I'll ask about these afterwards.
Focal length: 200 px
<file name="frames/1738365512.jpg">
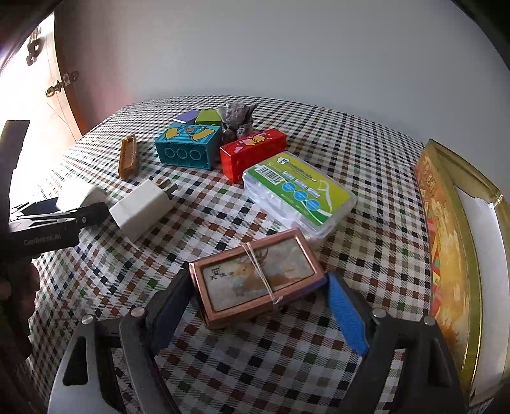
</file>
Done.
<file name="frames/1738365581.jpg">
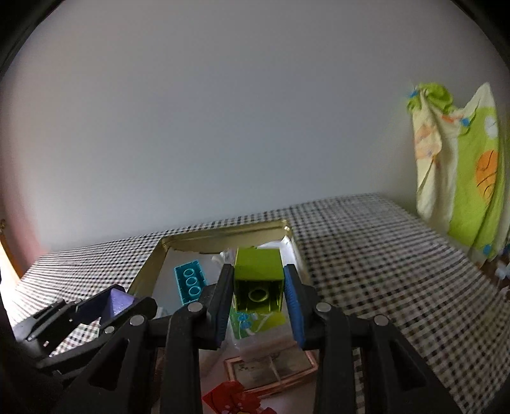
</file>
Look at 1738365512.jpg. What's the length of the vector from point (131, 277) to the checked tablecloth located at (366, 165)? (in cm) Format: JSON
{"value_cm": 26.5}
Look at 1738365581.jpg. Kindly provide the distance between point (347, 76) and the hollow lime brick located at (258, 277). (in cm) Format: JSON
{"value_cm": 46.0}
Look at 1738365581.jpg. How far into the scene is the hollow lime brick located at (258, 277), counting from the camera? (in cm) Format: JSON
{"value_cm": 11.2}
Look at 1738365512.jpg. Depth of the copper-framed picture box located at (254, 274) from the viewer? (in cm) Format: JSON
{"value_cm": 10.6}
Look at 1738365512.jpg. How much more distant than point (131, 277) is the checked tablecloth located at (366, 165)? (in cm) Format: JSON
{"value_cm": 8.3}
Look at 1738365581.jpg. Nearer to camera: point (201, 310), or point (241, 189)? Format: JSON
{"value": "point (201, 310)"}
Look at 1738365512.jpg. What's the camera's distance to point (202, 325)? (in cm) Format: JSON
{"value_cm": 10.5}
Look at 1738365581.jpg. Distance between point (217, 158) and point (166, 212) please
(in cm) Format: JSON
{"value_cm": 18.0}
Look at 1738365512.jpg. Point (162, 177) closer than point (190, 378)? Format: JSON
{"value": false}
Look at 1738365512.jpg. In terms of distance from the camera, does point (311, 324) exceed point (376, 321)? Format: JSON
{"value": true}
